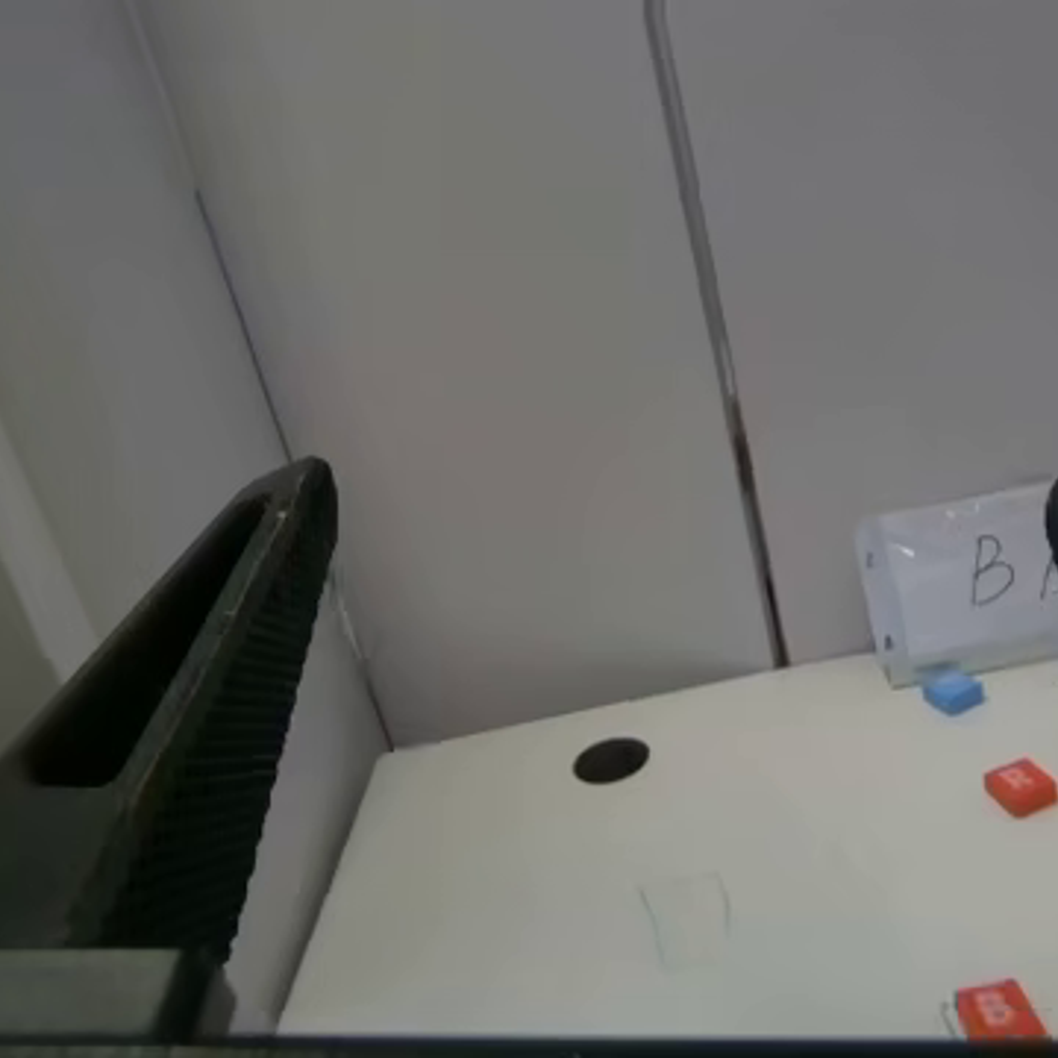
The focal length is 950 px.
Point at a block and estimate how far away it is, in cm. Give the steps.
Location: (977, 1012)
Edges: (956, 1009), (1033, 1009)
Apparent span = 1033 - 956 = 77 px
Actual span ≈ 3.3 cm
Distance from the camera = focal length × actual span / apparent span = 950 × 3.3 / 77 = 40.7 cm
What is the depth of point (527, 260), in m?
0.683
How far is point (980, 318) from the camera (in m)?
0.698
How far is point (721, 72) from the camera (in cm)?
64.1
